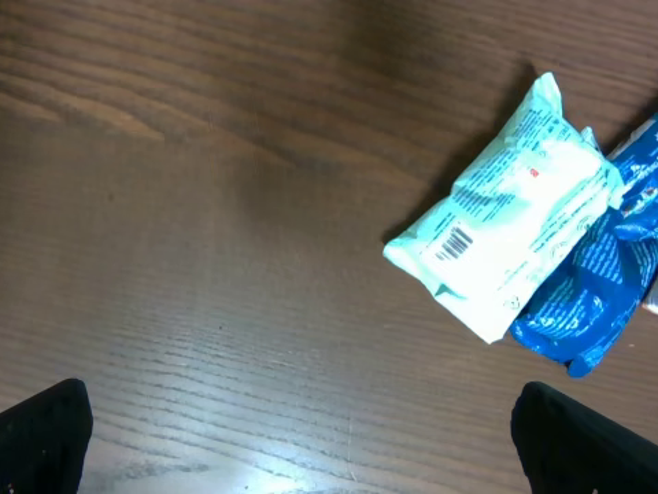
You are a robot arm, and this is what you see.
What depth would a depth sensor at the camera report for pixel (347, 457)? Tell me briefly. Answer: Depth: 0.265 m.
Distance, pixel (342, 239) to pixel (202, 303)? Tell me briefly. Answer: About 0.090 m, straight-line.
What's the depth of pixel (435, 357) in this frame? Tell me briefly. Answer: Maybe 0.271 m.
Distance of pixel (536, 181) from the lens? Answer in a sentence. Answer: I'd estimate 0.240 m.
